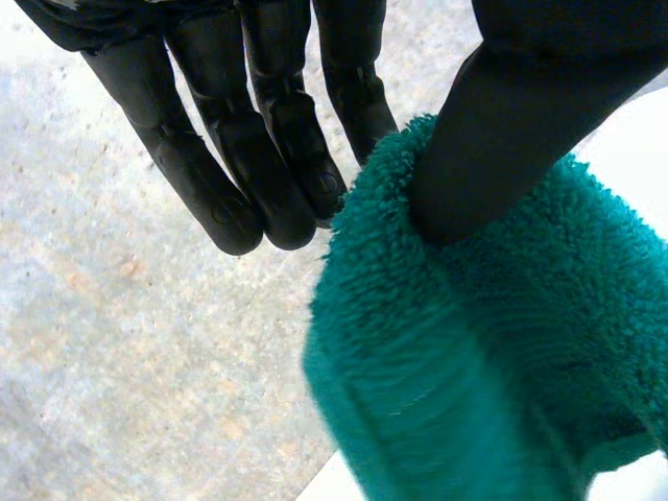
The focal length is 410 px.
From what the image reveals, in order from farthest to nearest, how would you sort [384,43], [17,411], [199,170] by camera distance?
[384,43]
[17,411]
[199,170]

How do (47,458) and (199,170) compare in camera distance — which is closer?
(199,170)

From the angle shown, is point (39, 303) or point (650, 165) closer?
point (39, 303)

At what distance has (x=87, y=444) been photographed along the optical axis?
20.51 inches

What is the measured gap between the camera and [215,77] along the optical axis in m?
0.124

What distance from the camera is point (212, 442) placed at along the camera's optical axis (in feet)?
1.886

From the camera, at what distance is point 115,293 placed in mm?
527

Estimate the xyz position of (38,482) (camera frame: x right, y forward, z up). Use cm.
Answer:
(-36.7, 50.3, -28.3)

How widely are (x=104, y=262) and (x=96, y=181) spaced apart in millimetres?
104

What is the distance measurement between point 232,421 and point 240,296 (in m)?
0.178

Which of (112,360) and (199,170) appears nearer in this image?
(199,170)

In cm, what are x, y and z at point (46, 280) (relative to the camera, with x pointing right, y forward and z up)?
(-35.4, 49.8, -3.2)

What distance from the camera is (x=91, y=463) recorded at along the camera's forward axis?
52.3 cm

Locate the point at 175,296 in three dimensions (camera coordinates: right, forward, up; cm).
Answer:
(-21.6, 55.5, -5.8)

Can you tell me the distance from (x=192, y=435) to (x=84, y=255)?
28.3 centimetres

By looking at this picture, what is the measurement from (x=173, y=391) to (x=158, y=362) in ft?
0.152

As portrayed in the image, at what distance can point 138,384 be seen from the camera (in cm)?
54.1

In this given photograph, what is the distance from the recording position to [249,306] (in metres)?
0.593

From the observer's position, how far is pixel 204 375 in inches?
22.49

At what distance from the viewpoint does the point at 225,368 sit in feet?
1.908

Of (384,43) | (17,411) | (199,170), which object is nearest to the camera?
(199,170)

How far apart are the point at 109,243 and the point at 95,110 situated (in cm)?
17.1

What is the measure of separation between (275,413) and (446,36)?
2.277 ft
